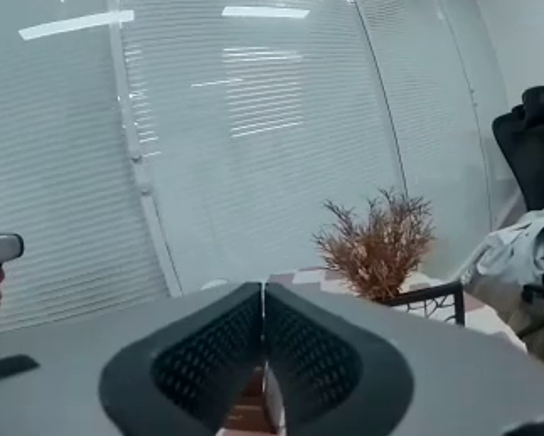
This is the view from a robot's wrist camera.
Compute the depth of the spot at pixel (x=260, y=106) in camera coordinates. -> About 80.7 centimeters.
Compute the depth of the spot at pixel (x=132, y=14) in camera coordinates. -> About 56.9 centimeters.
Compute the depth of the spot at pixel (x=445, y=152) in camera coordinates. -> About 132.4 centimeters.
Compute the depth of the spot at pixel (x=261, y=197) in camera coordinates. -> About 86.0 centimeters.
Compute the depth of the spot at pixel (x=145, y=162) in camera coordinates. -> About 67.2 centimeters.
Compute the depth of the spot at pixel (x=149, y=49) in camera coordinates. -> About 61.8 centimeters.
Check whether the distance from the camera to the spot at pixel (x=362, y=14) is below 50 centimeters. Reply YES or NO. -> NO
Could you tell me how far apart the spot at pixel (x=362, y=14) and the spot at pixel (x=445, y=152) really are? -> ~92.2 centimeters
